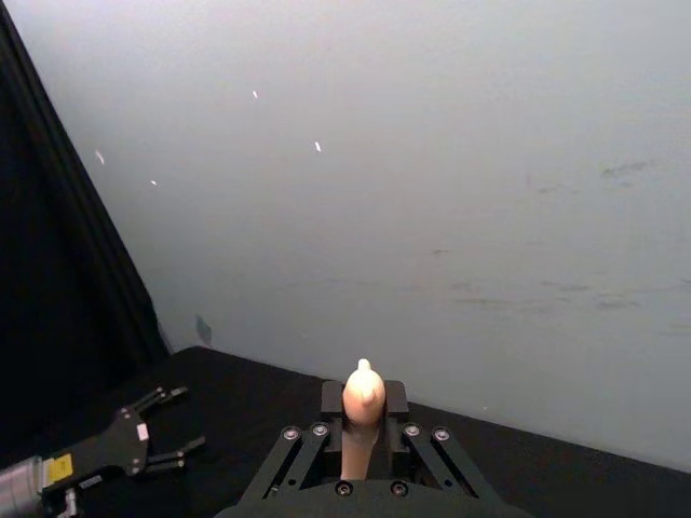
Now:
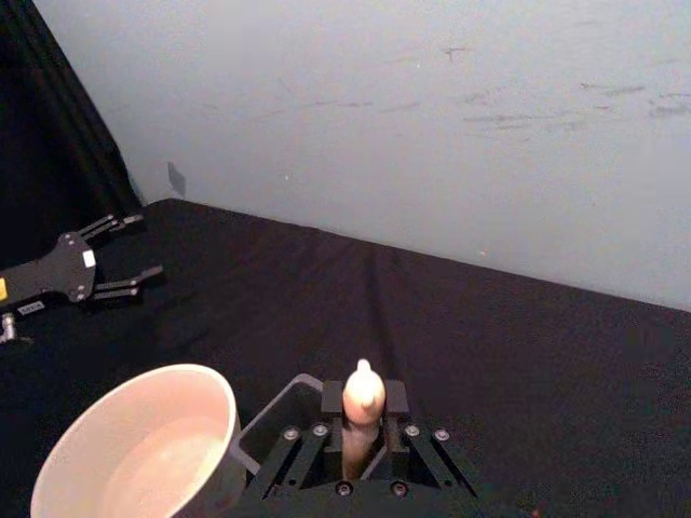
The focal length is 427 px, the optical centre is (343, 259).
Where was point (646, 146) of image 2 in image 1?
[600, 329]
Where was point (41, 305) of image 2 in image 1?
[99, 479]
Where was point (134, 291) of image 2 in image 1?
[181, 463]
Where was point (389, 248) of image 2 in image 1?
hidden
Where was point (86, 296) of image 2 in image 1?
[141, 469]
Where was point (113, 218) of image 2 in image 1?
[162, 391]
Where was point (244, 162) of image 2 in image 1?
[267, 320]
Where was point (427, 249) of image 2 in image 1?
[434, 403]
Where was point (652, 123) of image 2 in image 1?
[600, 313]
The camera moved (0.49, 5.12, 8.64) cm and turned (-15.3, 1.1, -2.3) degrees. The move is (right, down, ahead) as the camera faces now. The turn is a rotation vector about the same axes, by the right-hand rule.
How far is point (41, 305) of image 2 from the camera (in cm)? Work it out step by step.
Same point in image 1: (99, 479)
Lens distortion: small
Corrected for the turn = (99, 479) rotated by (15.3, -1.1, 2.3) degrees = (105, 342)
Disparity in x = 105 - 41 = 64 px
Pixels from centre = 105 - 343 = -238 px
Depth = (focal length * move right - pixels from centre * move ahead) / disparity = (427 * 0.49 - (-238) * 8.64) / 64 = (209.23 - (-2056.32)) / 64 = 2265.55 / 64 = 35.4 cm
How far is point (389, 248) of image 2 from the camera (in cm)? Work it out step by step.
Same point in image 1: hidden, so can't triangulate
Depth ≈ 52.2 cm
